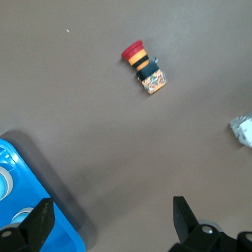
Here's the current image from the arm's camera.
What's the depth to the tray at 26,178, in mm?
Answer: Roughly 365 millimeters.
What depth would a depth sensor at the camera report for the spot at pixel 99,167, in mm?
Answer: Roughly 360 millimeters.
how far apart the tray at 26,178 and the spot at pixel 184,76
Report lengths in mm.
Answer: Roughly 330 millimeters.
